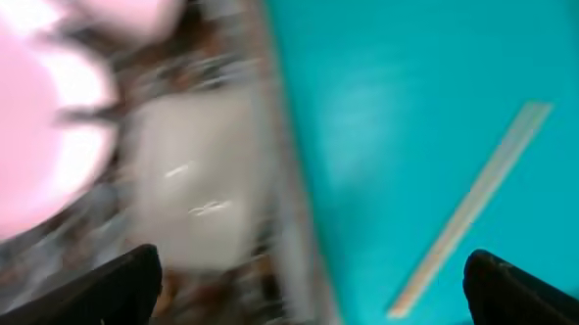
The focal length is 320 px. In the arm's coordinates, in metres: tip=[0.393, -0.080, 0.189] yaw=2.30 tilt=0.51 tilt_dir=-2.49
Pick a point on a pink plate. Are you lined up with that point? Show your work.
Pink plate: pixel (55, 78)
Where the gripper would land: (304, 199)
Error right in the picture: about -0.181 m
Error up in the picture: about 0.090 m
Picture right, in the arm's axes = (cos(yaw), sin(yaw)) = (cos(2.30), sin(2.30)) = (-0.666, 0.746)
Picture up, in the arm's axes = (-sin(yaw), cos(yaw)) = (-0.746, -0.666)
Move = error right * picture right + error up * picture up = -0.181 * (-0.666, 0.746) + 0.090 * (-0.746, -0.666) = (0.053, -0.195) m
Target = tip + move = (0.393, -0.080) + (0.053, -0.195) = (0.446, -0.275) m
Length of the move = sqrt(0.053^2 + (-0.195)^2) = 0.202 m
Lined up (within 0.02 m)? 0.202 >= 0.02, so no
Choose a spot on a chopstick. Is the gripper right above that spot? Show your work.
Chopstick: pixel (532, 115)
Where the gripper would land: (304, 199)
Error right in the picture: about 0.213 m
Error up in the picture: about 0.079 m
Picture right, in the arm's axes = (cos(yaw), sin(yaw)) = (cos(2.30), sin(2.30)) = (-0.666, 0.746)
Picture up, in the arm's axes = (-sin(yaw), cos(yaw)) = (-0.746, -0.666)
Move = error right * picture right + error up * picture up = 0.213 * (-0.666, 0.746) + 0.079 * (-0.746, -0.666) = (-0.201, 0.106) m
Target = tip + move = (0.393, -0.080) + (-0.201, 0.106) = (0.192, 0.026) m
Length of the move = sqrt((-0.201)^2 + 0.106^2) = 0.227 m
Lined up (within 0.02 m)? 0.227 >= 0.02, so no
